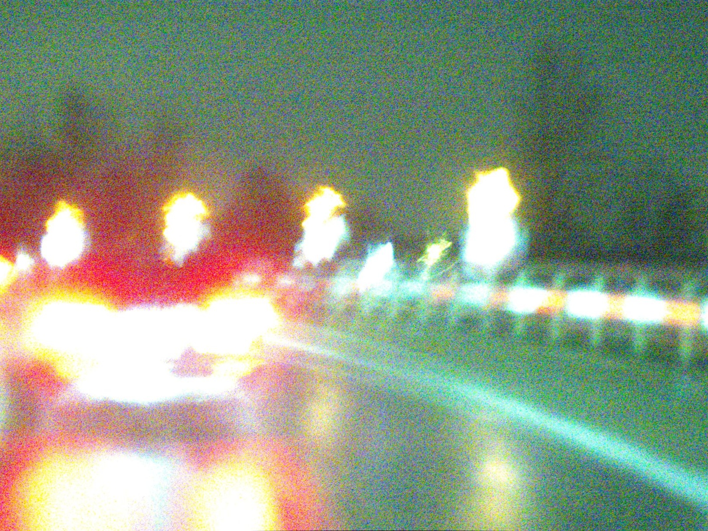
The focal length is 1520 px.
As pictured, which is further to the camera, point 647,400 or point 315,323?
point 315,323

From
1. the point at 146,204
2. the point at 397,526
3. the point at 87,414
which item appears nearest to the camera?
the point at 397,526

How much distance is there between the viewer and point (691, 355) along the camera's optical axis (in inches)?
682

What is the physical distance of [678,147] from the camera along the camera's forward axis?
667 inches

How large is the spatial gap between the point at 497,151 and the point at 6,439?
1312cm

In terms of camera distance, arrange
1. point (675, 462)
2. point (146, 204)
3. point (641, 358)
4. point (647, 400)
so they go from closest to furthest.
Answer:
point (675, 462)
point (647, 400)
point (641, 358)
point (146, 204)

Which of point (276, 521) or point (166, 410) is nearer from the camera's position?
point (276, 521)

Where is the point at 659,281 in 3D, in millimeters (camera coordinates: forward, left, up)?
(17227, -3485, -181)

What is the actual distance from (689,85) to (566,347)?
576 centimetres

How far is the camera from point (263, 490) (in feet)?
35.2

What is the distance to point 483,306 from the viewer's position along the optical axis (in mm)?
24479

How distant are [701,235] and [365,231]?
15.5m

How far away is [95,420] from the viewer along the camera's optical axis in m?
10.8

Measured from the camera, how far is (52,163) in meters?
45.7

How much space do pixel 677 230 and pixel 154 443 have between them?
8.28m

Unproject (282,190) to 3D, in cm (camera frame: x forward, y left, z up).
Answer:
(3946, 186, 195)

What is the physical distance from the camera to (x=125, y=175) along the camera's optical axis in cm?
4610

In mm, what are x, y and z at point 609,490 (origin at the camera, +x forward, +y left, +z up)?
(10402, -1755, -1539)

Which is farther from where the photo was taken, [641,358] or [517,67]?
[517,67]

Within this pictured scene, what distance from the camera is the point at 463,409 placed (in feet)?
51.2

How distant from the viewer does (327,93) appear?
105 feet

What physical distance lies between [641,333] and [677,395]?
203cm

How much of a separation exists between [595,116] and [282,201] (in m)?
16.2
